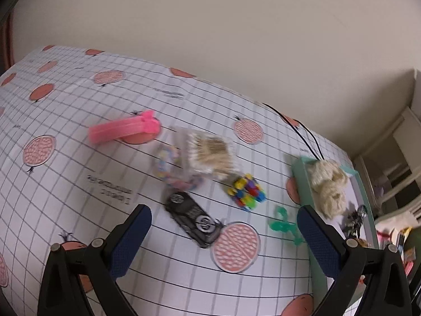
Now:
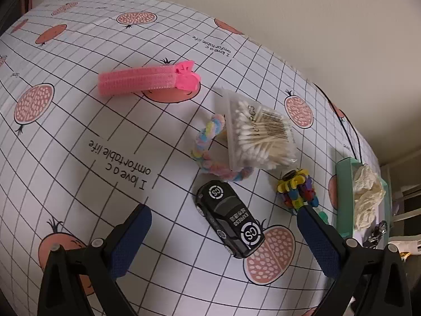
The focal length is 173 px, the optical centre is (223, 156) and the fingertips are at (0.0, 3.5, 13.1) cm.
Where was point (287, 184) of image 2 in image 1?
[234, 187]
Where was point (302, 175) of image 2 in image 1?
[244, 178]
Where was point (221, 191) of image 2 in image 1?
[180, 198]
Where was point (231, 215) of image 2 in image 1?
[188, 211]
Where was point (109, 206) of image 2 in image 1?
[106, 218]
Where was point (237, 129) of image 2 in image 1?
[187, 154]
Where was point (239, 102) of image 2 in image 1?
[189, 135]
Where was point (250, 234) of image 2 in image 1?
[205, 224]
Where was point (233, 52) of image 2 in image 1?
[186, 95]
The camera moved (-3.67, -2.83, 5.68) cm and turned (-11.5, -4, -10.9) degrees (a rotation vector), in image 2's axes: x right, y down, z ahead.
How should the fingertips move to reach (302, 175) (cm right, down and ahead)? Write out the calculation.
Match in image 1: (244, 178)
Lens distortion: too large to triangulate
Depth by eye ≈ 15.3 cm
Right of the camera ≈ 7.6 cm
Down from the camera ≈ 1.9 cm
Offset = (right, down, depth) − fingertips = (7.6, 1.9, 15.3) − (0.0, 3.5, 13.1) = (7.6, -1.6, 2.2) cm
Between the fingers? no
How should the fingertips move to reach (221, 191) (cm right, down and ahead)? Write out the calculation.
Match in image 1: (180, 198)
Lens distortion: small
Corrected for the turn = (180, 198) rotated by (11.5, 4, 10.9) degrees = (190, 155)
Parallax in y = 155 − 191 = -36 px
Pixels from centre = 155 − 156 = -1 px
Depth = (focal length × move down − pixels from centre × move ahead) / parallax = (173 × (-2.83) − (-1) × 5.68) / (-36) = (-489.59 − (-5.68)) / (-36) = -483.91 / (-36) = 13.4 cm
Right of the camera = (x − centre x) × depth / focal length = (221 − 223) × 13.4 / 173 = -0.2 cm
Down from the camera = (y − centre y) × depth / focal length = (191 − 156) × 13.4 / 173 = 2.7 cm
Offset = (right, down, depth) − fingertips = (-0.2, 2.7, 13.4) − (0.0, 3.5, 13.1) = (-0.2, -0.8, 0.3) cm
Between the fingers? maybe
